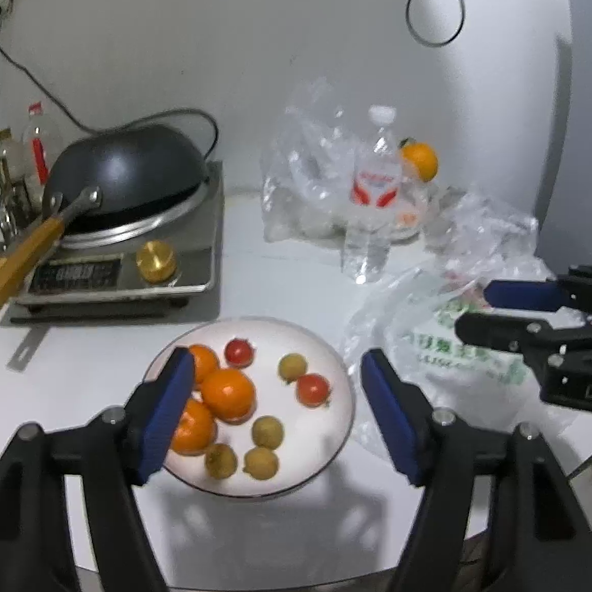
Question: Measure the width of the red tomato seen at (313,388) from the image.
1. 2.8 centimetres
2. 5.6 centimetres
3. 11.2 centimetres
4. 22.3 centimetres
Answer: 1. 2.8 centimetres

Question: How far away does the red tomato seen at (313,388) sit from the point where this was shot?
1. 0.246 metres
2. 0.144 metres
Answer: 1. 0.246 metres

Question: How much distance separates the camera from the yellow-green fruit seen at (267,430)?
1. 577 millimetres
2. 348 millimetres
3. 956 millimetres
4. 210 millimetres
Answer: 4. 210 millimetres

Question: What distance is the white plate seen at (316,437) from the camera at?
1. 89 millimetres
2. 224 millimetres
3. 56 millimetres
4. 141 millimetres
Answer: 2. 224 millimetres

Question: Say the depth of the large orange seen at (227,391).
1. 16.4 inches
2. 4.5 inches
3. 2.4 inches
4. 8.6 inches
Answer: 4. 8.6 inches

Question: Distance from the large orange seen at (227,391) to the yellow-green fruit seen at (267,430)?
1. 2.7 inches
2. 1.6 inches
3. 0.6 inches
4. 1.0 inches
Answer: 2. 1.6 inches

